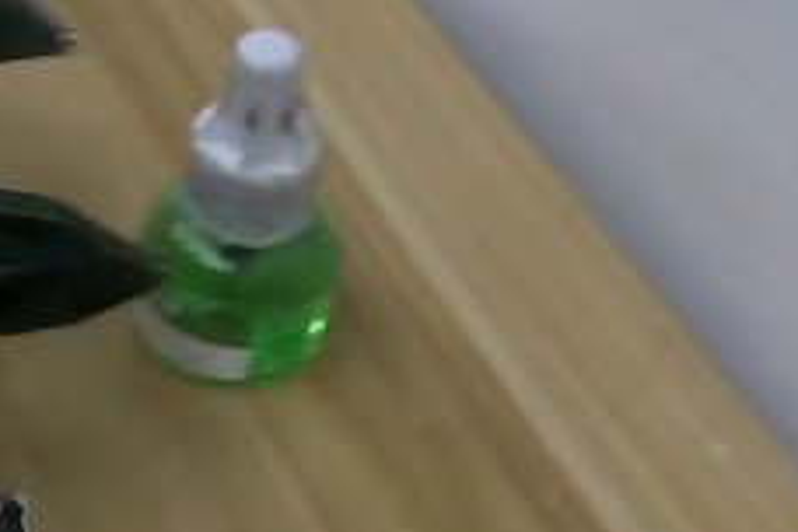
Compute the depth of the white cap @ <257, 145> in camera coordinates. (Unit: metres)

0.268 metres.

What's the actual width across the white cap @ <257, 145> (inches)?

1.0 inches.

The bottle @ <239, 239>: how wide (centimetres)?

3.2 centimetres.

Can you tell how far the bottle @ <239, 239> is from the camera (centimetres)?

27.8 centimetres.

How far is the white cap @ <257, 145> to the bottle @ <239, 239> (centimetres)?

2.1 centimetres.

